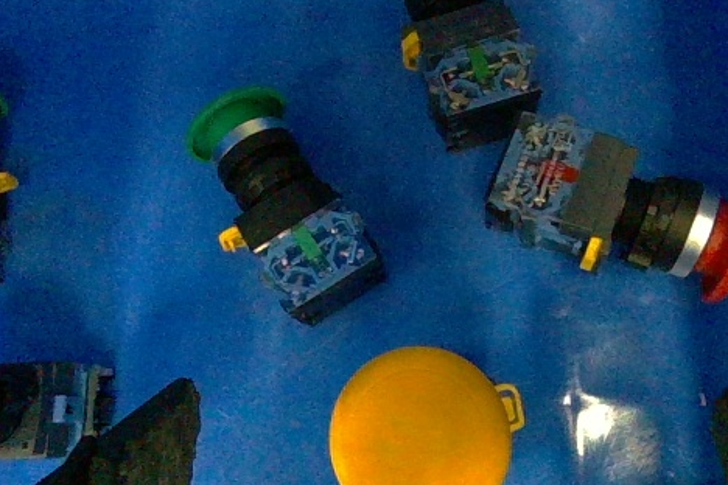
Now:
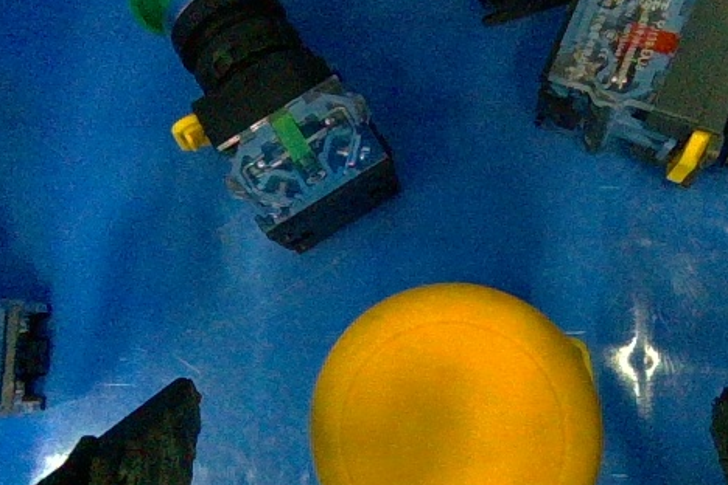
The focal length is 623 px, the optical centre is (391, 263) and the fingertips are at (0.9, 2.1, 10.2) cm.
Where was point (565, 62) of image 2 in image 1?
[501, 188]
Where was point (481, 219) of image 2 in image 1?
[447, 299]
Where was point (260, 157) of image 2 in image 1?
[284, 257]
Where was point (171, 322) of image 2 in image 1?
[211, 381]
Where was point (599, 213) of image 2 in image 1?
[535, 293]
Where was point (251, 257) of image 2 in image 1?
[275, 330]
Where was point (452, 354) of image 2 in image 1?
[418, 389]
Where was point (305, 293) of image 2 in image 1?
[316, 356]
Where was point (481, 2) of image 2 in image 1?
[443, 139]
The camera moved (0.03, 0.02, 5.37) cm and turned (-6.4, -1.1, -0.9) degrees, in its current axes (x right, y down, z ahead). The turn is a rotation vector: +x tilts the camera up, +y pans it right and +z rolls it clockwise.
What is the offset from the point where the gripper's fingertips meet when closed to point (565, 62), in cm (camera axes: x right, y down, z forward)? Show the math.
Same point in image 1: (501, 188)
Lens distortion: small
Without the rotation = (501, 188) rotated by (6.4, 1.1, 0.9) degrees = (517, 118)
Parallax in y = 118 − 62 = 56 px
Pixels from centre = 118 − 263 = -145 px
Depth = (focal length × move down − pixels from centre × move ahead) ÷ parallax = (623 × 0.02 − (-145) × 5.37) ÷ 56 = (12.46 − (-778.65)) ÷ 56 = 791.11 ÷ 56 = 14.1 cm
Right of the camera = (x − centre x) × depth ÷ focal length = (565 − 391) × 14.1 ÷ 623 = 3.9 cm
Down from the camera = (y − centre y) × depth ÷ focal length = (62 − 263) × 14.1 ÷ 623 = -4.5 cm
Offset = (right, down, depth) − fingertips = (3.9, -4.5, 14.1) − (0.9, 2.1, 10.2) = (3.0, -6.6, 3.9) cm
Between the fingers? no
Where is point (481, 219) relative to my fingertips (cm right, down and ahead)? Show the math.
Same point in image 1: (447, 299)
Lens distortion: small
Without the rotation = (447, 299) rotated by (6.4, 1.1, 0.9) degrees = (459, 230)
Parallax in x = 459 − 481 = -22 px
Pixels from centre = 459 − 391 = 68 px
Depth = (focal length × move right − pixels from centre × move ahead) ÷ parallax = (623 × 0.03 − 68 × 5.37) ÷ (-22) = (18.69 − 365.16) ÷ (-22) = -346.47 ÷ (-22) = 15.7 cm
Right of the camera = (x − centre x) × depth ÷ focal length = (481 − 391) × 15.7 ÷ 623 = 2.3 cm
Down from the camera = (y − centre y) × depth ÷ focal length = (219 − 263) × 15.7 ÷ 623 = -1.1 cm
Offset = (right, down, depth) − fingertips = (2.3, -1.1, 15.7) − (0.9, 2.1, 10.2) = (1.4, -3.2, 5.5) cm
Between the fingers? no
